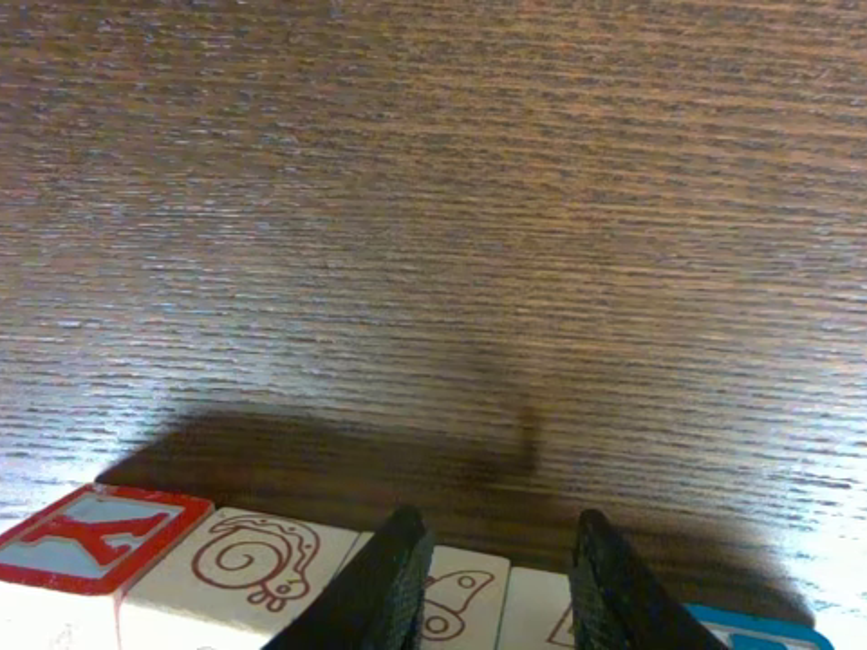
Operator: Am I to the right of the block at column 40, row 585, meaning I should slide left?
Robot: yes
